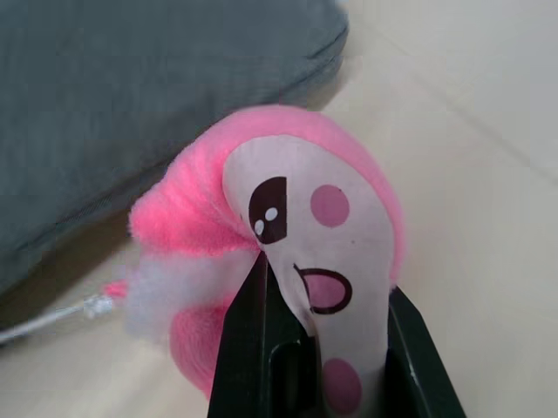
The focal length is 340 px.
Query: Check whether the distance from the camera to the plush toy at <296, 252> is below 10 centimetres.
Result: yes
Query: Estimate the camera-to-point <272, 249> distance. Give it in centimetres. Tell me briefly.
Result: Approximately 6.4 centimetres.
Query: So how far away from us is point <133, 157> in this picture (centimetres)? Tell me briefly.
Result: Point <133, 157> sits about 10.6 centimetres away.
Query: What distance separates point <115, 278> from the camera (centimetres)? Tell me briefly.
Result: Somewhere near 11.0 centimetres.
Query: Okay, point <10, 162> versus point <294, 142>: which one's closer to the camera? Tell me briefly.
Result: The closer one is point <294, 142>.
